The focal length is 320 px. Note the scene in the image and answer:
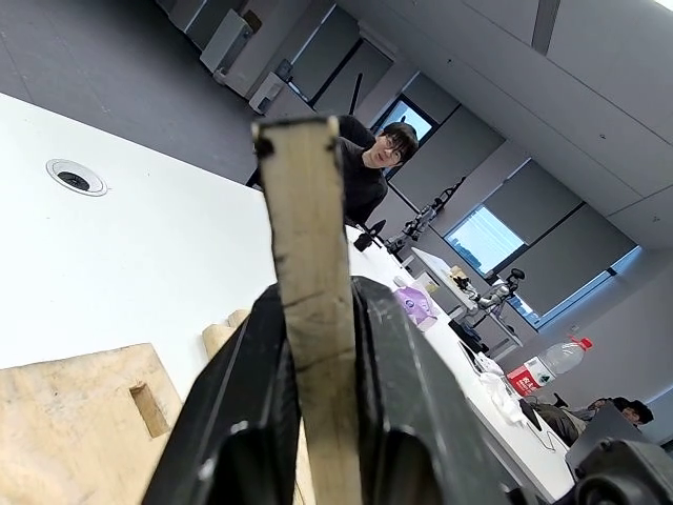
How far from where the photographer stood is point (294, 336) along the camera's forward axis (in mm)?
61

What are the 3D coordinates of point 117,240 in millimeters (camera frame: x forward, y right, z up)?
(335, -229, 30)

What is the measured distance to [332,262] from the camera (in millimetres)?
55

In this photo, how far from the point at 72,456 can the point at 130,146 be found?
0.463 metres

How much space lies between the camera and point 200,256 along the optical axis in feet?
1.379

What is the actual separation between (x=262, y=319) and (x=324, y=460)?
0.037m

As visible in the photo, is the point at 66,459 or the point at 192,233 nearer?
the point at 66,459

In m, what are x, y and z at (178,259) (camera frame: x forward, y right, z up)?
(0.383, -0.189, 0.012)

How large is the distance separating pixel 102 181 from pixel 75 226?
0.102 m

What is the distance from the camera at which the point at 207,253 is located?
1.439 feet

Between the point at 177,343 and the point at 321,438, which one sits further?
the point at 177,343

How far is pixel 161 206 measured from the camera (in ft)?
1.431

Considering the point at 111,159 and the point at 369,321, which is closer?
the point at 369,321

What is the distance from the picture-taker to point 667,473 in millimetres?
166

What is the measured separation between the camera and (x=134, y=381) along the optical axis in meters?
0.219

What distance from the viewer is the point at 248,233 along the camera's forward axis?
1.882ft

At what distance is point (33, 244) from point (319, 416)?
1.048 feet

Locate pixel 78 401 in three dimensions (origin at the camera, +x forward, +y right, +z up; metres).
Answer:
(0.185, -0.150, -0.077)

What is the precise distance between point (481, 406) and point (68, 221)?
2.884 feet

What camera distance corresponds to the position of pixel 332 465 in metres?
0.076

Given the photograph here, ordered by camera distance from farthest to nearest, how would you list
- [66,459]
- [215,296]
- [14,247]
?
[215,296] → [14,247] → [66,459]

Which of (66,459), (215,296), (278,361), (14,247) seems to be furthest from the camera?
(215,296)

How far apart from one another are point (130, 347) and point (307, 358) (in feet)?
0.747
